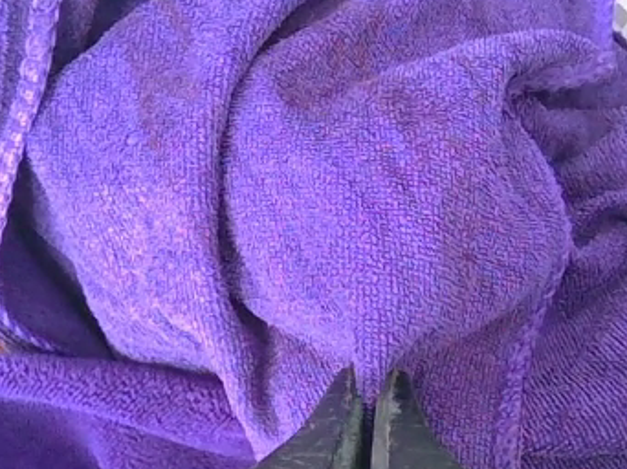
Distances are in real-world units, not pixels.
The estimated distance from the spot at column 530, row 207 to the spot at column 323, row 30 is 5.8 cm.
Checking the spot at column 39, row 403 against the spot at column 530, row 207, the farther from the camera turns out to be the spot at column 39, row 403.
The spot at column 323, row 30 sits 15.7 cm from the camera.
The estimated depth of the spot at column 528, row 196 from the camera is 14.4 cm.
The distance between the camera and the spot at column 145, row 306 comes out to 15.8 cm.
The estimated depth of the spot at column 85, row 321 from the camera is 18.7 cm.
